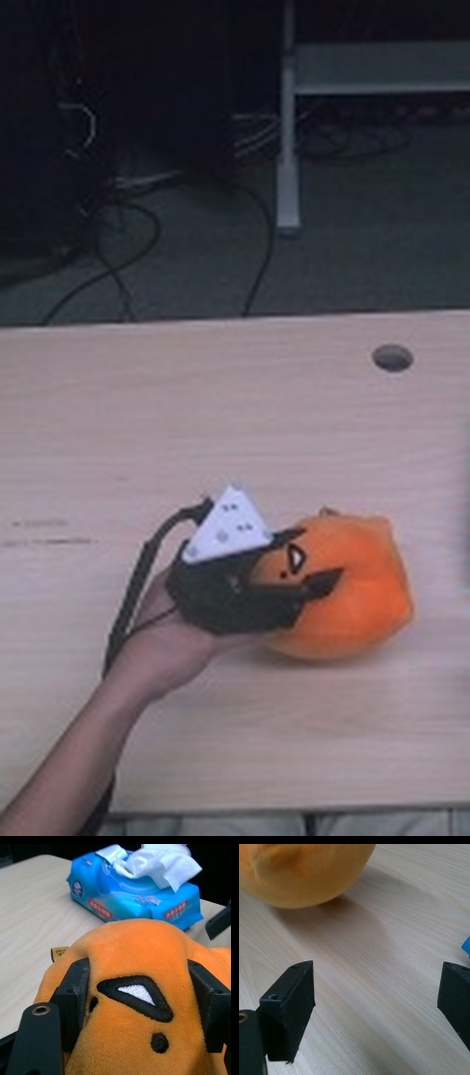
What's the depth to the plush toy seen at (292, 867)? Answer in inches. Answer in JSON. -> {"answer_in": 5.7}
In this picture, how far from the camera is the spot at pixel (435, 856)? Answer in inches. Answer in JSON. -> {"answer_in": 9.9}
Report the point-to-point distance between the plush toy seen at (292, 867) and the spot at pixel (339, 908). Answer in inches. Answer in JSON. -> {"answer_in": 3.4}
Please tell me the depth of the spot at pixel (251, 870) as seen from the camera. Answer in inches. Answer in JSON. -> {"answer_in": 5.9}
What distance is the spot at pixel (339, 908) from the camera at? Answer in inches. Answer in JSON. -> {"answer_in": 8.9}
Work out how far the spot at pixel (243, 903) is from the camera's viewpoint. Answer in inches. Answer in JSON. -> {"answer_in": 10.5}
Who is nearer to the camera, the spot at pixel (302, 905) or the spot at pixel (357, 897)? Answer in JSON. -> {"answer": "spot at pixel (302, 905)"}
